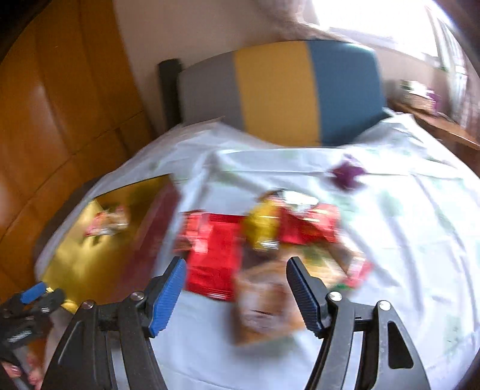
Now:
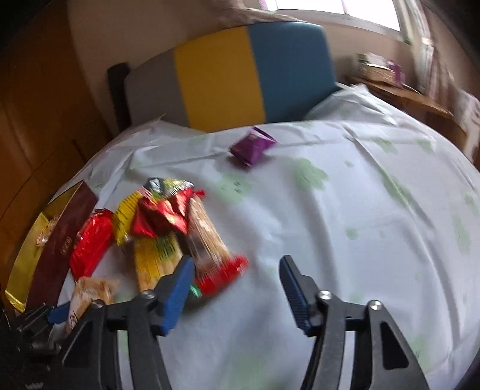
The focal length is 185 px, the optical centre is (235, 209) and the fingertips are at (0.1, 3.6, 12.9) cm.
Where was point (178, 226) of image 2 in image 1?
[327, 238]
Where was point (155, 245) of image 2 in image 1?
[302, 252]
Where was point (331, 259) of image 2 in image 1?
[413, 266]
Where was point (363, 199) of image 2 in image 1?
[425, 225]
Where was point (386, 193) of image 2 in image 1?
[436, 222]
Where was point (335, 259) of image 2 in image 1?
[415, 266]
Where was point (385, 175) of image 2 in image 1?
[436, 207]
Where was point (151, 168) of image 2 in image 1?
[249, 174]
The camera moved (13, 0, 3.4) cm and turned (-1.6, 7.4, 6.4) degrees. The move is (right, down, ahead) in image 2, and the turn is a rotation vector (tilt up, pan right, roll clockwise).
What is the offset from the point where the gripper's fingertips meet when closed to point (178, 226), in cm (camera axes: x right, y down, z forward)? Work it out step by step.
In image 1: (327, 238)
Lens distortion: too large to triangulate
Depth by eye ≈ 15.4 cm
Right of the camera ≈ -4.9 cm
Down from the camera ≈ 1.5 cm
Offset = (right, down, depth) − fingertips = (-4.9, 1.5, 15.4) − (0.1, 3.6, 12.9) = (-5.0, -2.1, 2.5) cm
Would closing now pinch that exact spot? no
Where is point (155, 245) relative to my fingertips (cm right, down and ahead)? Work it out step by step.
In image 1: (302, 252)
Lens distortion: too large to triangulate
Depth by eye ≈ 16.3 cm
Right of the camera ≈ -7.7 cm
Down from the camera ≈ 3.5 cm
Offset = (right, down, depth) − fingertips = (-7.7, 3.5, 16.3) − (0.1, 3.6, 12.9) = (-7.8, -0.1, 3.4) cm
Would closing now pinch that exact spot? no
